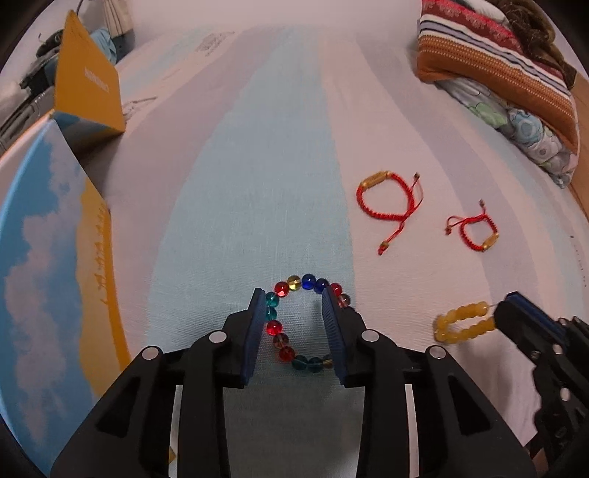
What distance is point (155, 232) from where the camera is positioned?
164 millimetres

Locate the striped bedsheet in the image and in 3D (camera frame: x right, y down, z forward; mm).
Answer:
(257,183), at (-32, -52, 197)

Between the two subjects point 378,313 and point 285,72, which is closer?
point 378,313

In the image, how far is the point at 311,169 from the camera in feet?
0.691

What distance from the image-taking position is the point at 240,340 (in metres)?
0.079

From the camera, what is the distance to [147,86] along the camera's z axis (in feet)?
1.201

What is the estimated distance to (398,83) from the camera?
435 mm

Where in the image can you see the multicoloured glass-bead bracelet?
(295,284)

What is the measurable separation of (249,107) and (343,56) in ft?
1.517

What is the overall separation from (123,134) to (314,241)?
1.094 ft

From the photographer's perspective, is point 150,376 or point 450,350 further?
point 450,350

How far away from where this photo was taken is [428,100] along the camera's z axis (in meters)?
0.409

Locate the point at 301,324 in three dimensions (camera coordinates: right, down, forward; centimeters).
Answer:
(0.6, 5.3, 13.9)

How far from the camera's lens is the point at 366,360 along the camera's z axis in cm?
6.9

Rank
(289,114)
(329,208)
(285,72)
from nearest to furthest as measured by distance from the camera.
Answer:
(329,208) → (289,114) → (285,72)

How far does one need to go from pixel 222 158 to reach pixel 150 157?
9.5 cm

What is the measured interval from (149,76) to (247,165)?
21.78 inches

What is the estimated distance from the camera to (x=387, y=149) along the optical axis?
247mm

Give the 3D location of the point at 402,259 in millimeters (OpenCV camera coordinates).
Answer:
(88, 14, 166)
